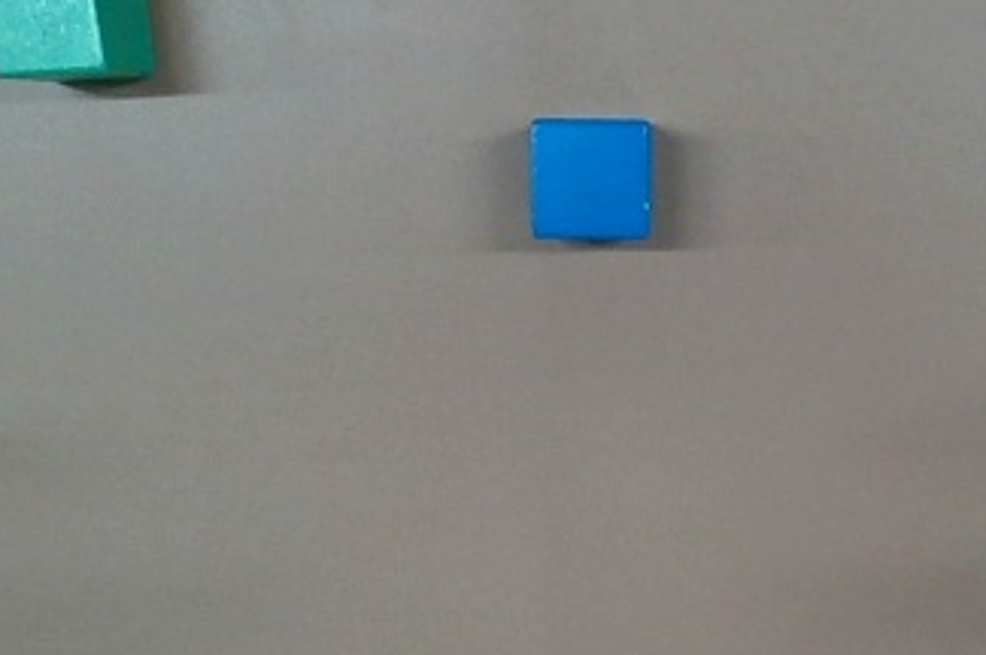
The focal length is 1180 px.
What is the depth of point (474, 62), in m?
0.532
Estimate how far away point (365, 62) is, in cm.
53.3
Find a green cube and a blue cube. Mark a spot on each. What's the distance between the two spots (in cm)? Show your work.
Green cube: at (68, 10), depth: about 48.5 cm
Blue cube: at (587, 162), depth: about 49.7 cm
Offset across the image: about 22.4 cm
Depth offset = 49.7 - 48.5 = 1.2 cm
Distance = sqrt(offset across the image^2 + depth offset^2) = sqrt(22.4^2 + 1.2^2) = 22.4 cm
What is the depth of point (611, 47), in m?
0.529
